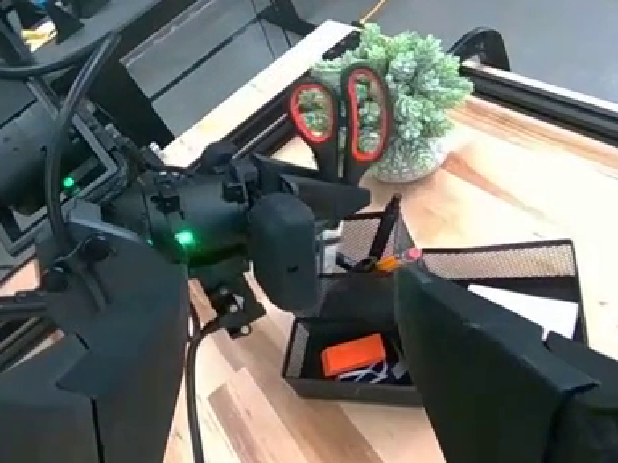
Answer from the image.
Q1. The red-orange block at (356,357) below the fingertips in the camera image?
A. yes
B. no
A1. A

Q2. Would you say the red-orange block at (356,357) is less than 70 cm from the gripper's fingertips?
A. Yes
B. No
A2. A

